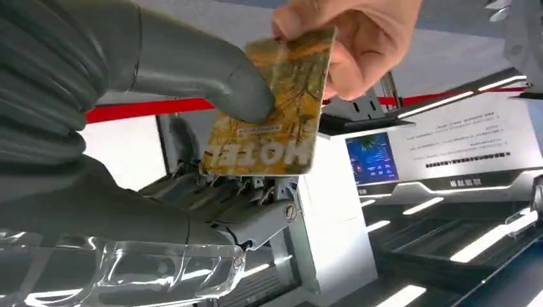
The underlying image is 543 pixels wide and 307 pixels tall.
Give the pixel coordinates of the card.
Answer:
(276, 109)

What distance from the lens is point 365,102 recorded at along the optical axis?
1.291 meters
